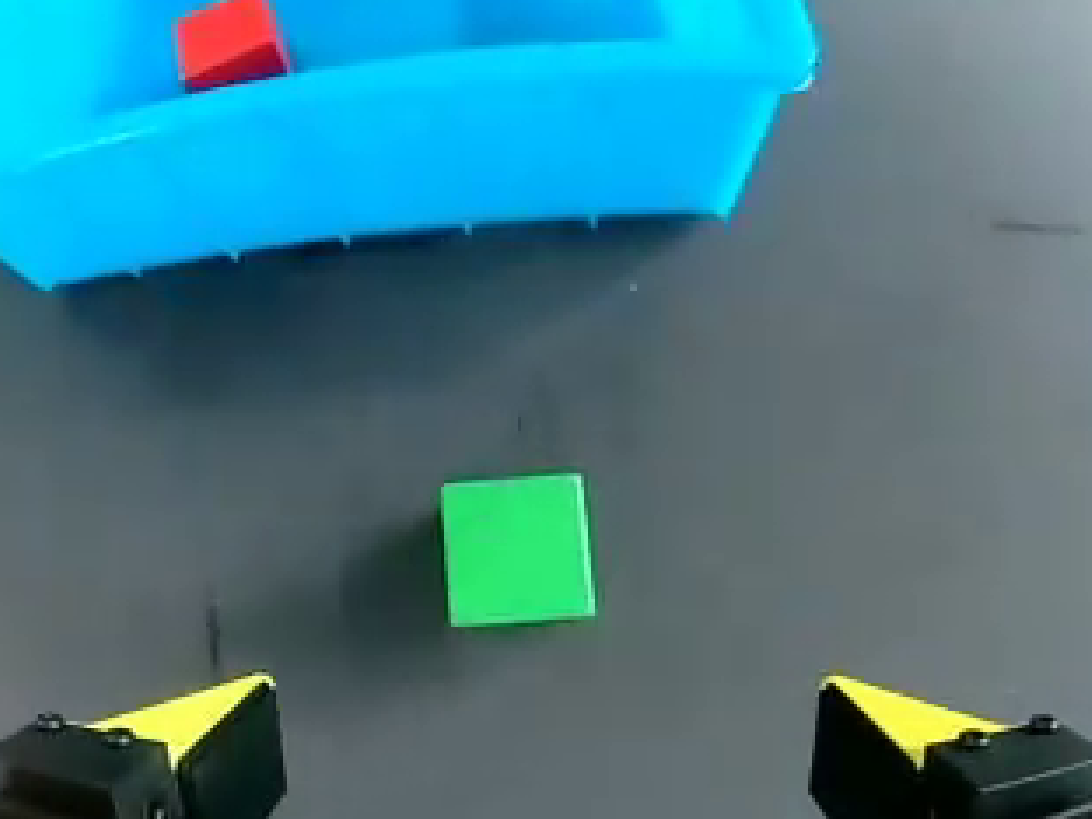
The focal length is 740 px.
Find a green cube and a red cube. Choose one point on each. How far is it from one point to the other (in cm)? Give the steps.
Green cube: pixel (516, 530), depth ≈ 15.2 cm
Red cube: pixel (229, 40), depth ≈ 18.0 cm
Difference in the image plane ≈ 16.3 cm
Depth difference = 18.0 - 15.2 = 2.8 cm
Straight-line distance = sqrt(difference in the image plane^2 + depth difference^2) = sqrt(16.3^2 + 2.8^2) = 16.5 cm
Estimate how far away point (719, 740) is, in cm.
16.7
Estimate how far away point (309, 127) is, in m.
0.143
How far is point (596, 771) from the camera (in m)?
0.165
